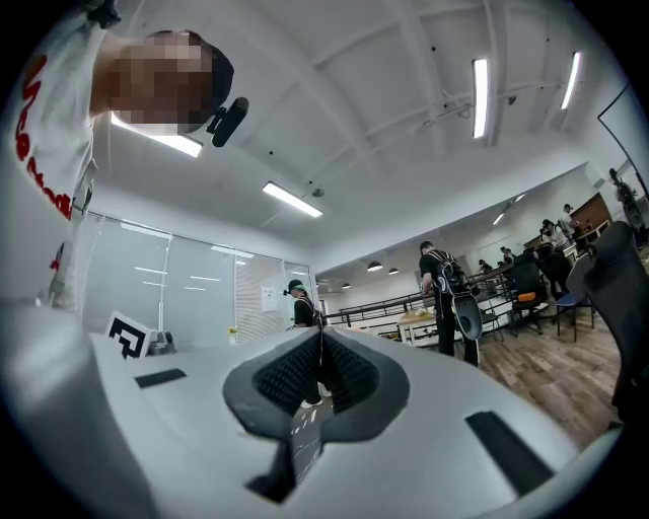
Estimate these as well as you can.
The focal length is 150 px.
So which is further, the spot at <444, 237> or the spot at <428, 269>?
That's the spot at <444, 237>.
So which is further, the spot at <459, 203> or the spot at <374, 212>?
That's the spot at <374, 212>.
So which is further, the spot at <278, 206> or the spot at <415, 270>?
That's the spot at <415, 270>.
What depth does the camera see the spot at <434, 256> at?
Roughly 1.5m from the viewpoint.
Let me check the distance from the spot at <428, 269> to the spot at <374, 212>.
About 2.2m.
